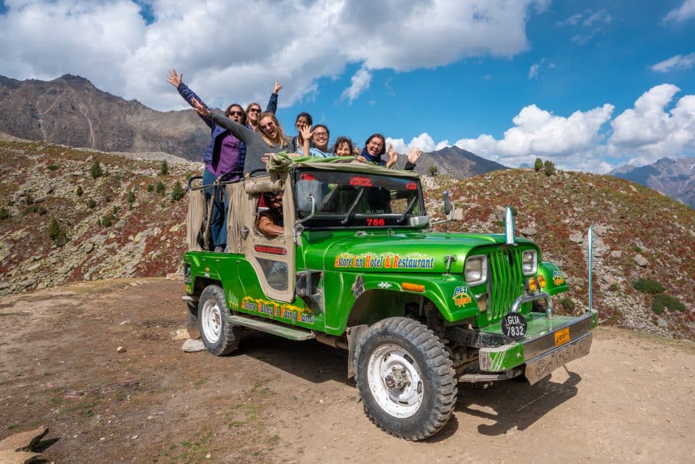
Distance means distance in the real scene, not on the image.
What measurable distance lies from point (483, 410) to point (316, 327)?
196 cm

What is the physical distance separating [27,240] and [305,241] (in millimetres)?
31088

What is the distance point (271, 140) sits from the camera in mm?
6562

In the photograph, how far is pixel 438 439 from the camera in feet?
12.9

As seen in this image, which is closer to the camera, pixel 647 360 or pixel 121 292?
pixel 647 360

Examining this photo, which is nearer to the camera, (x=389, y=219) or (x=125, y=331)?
(x=389, y=219)

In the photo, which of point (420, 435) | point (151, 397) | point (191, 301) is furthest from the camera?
point (191, 301)

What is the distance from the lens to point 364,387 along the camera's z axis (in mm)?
4180

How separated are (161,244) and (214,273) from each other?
21066 millimetres

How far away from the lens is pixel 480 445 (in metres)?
3.79

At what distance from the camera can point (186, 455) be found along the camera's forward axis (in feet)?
12.5

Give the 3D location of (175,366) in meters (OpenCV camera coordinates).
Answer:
(-2.49, 1.94, 6.25)

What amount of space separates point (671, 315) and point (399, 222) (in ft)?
51.4

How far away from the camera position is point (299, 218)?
16.1ft

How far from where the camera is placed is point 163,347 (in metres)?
7.19

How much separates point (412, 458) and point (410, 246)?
1.82 m

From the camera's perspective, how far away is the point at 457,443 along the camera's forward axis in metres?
3.85

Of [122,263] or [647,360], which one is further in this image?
[122,263]

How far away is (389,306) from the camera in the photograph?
14.8ft

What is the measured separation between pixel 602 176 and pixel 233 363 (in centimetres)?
2507

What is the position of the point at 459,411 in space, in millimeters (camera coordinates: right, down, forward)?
(1177, 1877, 4523)

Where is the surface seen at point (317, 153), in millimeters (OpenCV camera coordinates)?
(-449, -1161, 6422)

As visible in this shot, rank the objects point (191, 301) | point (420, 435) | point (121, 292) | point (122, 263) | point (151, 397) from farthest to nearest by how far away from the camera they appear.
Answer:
1. point (122, 263)
2. point (121, 292)
3. point (191, 301)
4. point (151, 397)
5. point (420, 435)
